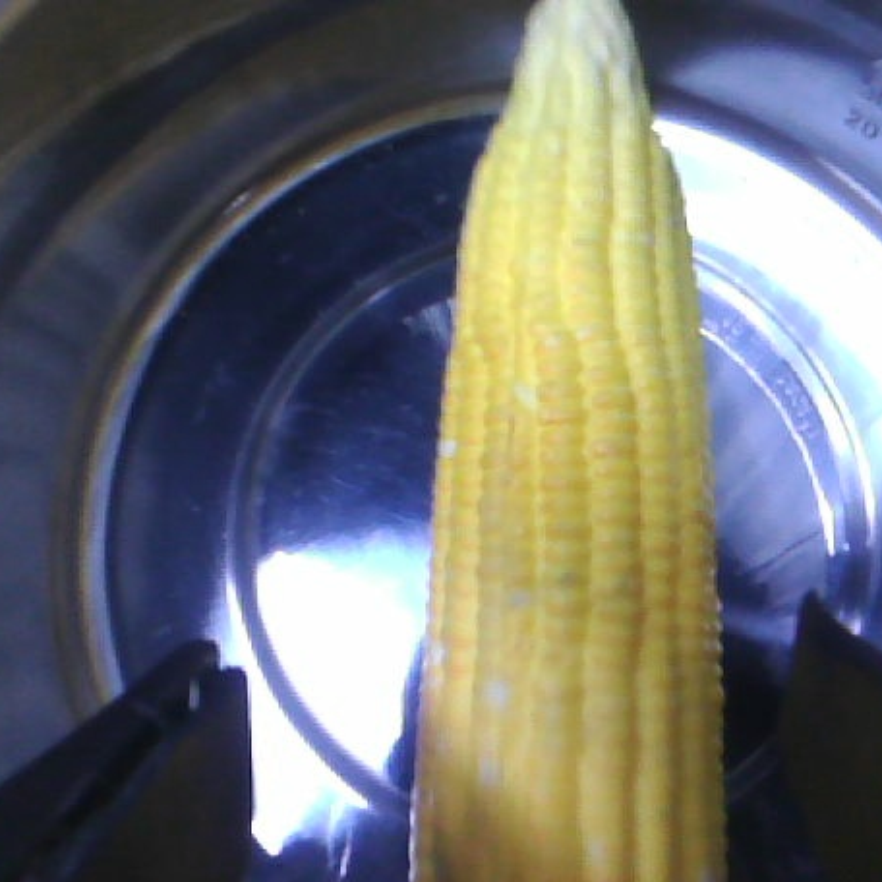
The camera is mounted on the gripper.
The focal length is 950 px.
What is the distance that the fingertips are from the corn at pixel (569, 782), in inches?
0.5

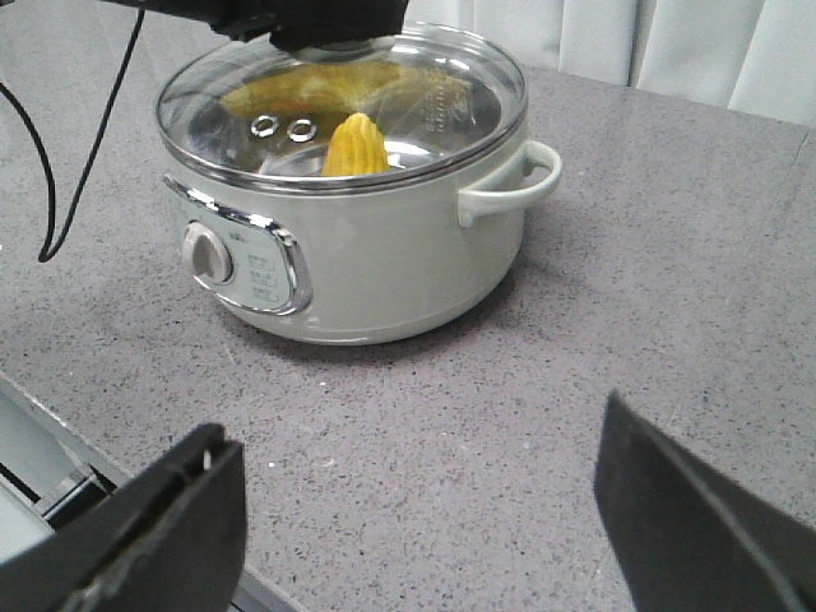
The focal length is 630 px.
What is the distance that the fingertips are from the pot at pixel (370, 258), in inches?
9.6

